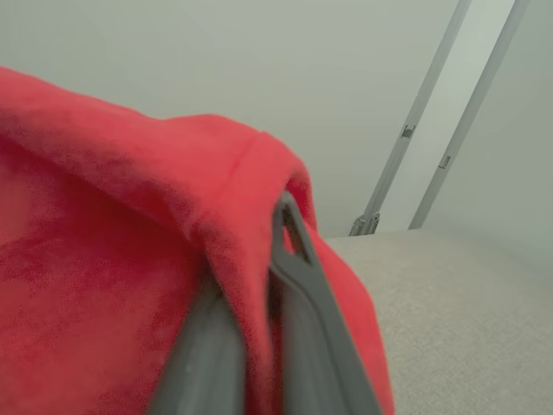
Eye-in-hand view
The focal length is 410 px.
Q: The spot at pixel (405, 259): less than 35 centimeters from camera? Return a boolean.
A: false
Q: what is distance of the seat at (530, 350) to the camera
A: Approximately 47.5 centimeters.
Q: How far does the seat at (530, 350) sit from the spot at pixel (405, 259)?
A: That's roughly 17.6 centimeters.
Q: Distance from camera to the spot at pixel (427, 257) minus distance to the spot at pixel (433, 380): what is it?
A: Looks like 22.1 centimeters.
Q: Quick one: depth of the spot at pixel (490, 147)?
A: Roughly 84.2 centimeters from the viewpoint.
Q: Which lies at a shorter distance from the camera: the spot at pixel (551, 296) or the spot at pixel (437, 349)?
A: The spot at pixel (437, 349) is the nearer one.
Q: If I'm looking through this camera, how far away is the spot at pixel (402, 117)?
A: Around 109.3 centimeters.
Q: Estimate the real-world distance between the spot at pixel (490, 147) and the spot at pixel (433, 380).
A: Just about 61.7 centimeters.
